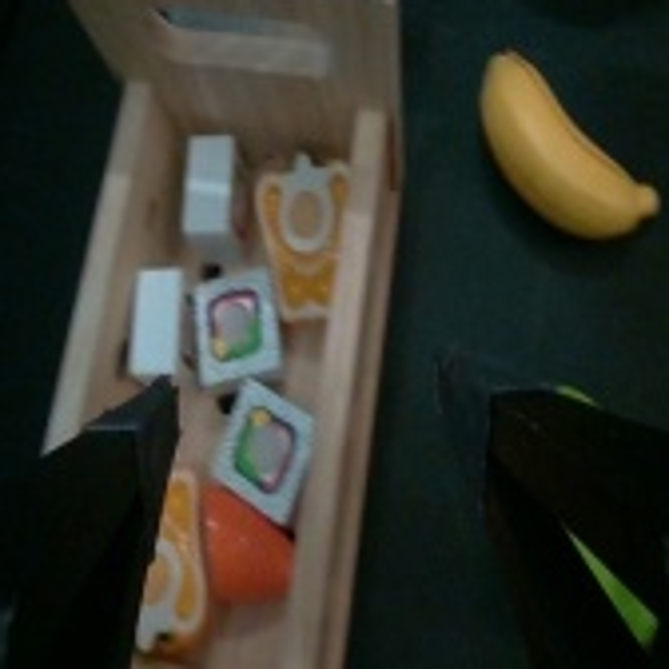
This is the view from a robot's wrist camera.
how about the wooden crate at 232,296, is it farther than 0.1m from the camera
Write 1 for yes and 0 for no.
1
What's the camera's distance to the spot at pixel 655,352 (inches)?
10.5in.
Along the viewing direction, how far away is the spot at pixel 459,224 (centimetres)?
About 28.6cm.
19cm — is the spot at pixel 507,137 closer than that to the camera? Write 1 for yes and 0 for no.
0
